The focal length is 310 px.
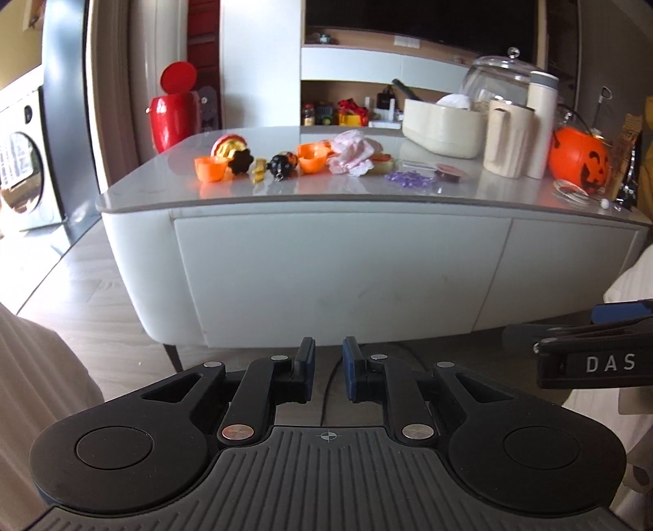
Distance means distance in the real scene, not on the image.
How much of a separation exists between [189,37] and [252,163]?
1.838 meters

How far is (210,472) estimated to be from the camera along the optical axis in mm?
47

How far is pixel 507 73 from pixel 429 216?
0.483 meters

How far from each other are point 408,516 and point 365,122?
6.362 feet

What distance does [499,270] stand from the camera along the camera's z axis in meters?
0.422

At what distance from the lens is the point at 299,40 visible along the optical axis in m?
1.315

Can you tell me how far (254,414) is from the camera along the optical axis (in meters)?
0.065

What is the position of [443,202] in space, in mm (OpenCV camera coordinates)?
(140, -79, 347)

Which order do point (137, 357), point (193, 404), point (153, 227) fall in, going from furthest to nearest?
point (137, 357) → point (153, 227) → point (193, 404)

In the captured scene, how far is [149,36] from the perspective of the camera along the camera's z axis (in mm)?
1029

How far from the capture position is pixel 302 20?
124.7cm

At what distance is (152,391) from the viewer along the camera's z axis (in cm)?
7.0

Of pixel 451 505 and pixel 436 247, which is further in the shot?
pixel 436 247

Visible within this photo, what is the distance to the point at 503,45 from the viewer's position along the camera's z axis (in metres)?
1.404

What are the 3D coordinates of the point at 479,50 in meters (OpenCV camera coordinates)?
(0.998, -1.430, 1.449)

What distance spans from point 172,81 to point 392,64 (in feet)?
3.986

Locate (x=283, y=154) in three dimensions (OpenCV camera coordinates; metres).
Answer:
(-0.057, -0.141, 0.360)

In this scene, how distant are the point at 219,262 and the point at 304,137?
1.369 feet

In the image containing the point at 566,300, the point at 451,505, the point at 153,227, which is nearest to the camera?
the point at 451,505

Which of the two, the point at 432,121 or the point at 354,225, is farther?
the point at 432,121

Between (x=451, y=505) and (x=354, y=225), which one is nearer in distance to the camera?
(x=451, y=505)

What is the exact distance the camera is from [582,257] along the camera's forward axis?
1.401 ft

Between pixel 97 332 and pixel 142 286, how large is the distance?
1.506 feet
